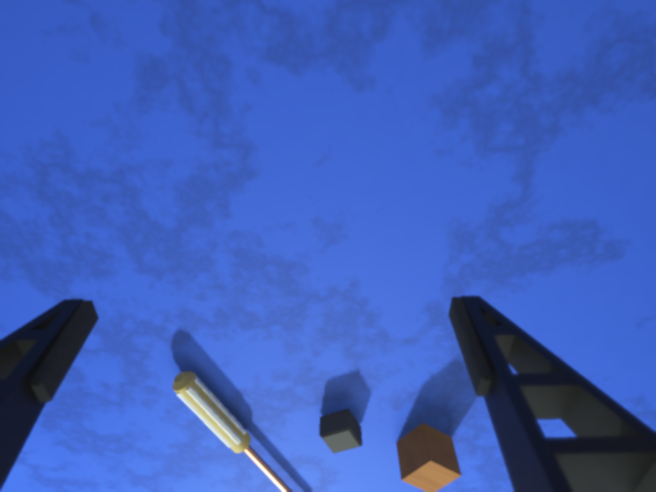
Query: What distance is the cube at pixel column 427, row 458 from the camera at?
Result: 25.1 centimetres.
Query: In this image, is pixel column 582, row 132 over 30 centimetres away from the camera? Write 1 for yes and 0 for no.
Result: 0
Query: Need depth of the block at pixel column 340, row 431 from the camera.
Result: 25.1 centimetres.
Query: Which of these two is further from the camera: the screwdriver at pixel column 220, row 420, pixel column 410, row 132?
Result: The screwdriver at pixel column 220, row 420.
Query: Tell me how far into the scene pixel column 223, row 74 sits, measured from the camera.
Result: 16.1 centimetres.
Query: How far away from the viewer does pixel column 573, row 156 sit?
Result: 17.8 centimetres.
